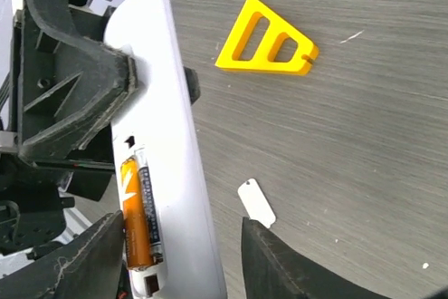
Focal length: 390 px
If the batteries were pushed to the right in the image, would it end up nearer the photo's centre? yes
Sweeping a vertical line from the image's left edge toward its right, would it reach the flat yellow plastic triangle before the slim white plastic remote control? no
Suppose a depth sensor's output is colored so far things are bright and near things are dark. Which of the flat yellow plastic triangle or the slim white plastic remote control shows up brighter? the flat yellow plastic triangle
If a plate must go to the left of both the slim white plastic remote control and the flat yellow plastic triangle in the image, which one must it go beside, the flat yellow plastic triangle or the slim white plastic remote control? the slim white plastic remote control
